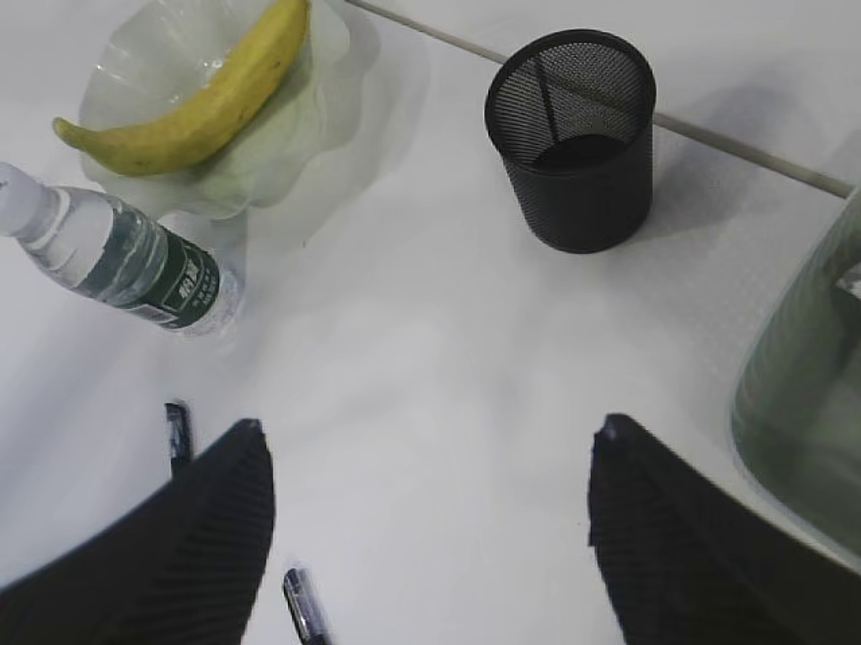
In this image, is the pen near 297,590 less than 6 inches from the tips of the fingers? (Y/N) N.
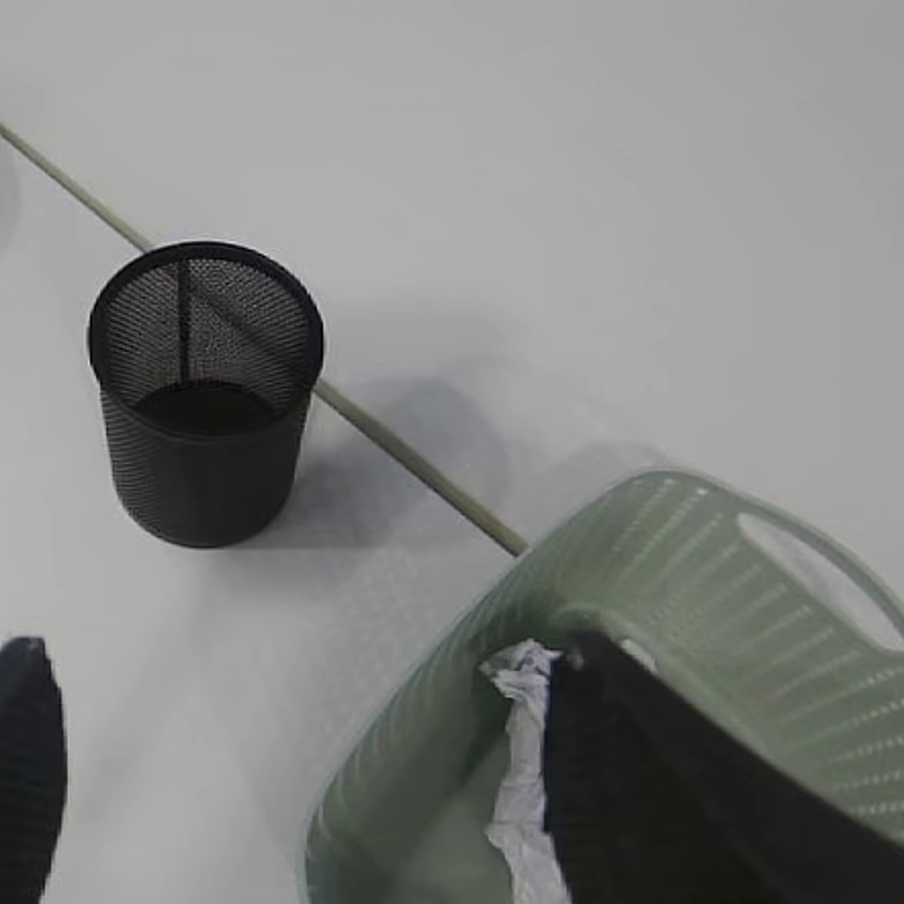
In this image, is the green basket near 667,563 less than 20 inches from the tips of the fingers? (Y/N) Y.
